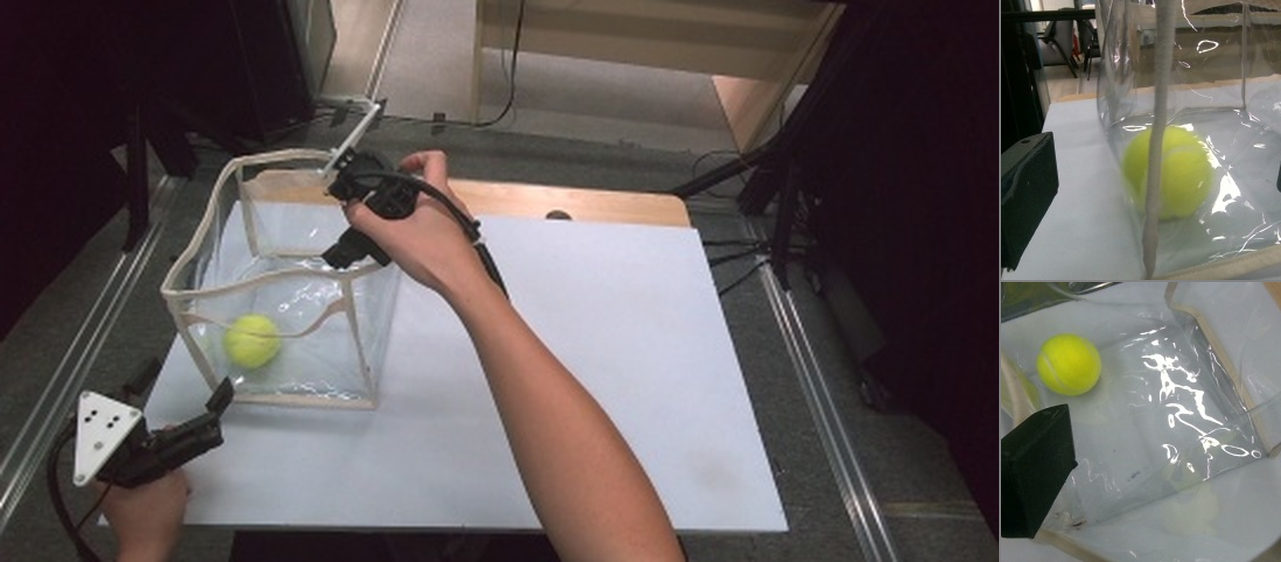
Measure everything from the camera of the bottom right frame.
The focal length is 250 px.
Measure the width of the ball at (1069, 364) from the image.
around 6.4 cm

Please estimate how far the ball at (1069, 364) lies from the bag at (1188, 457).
around 16.1 cm

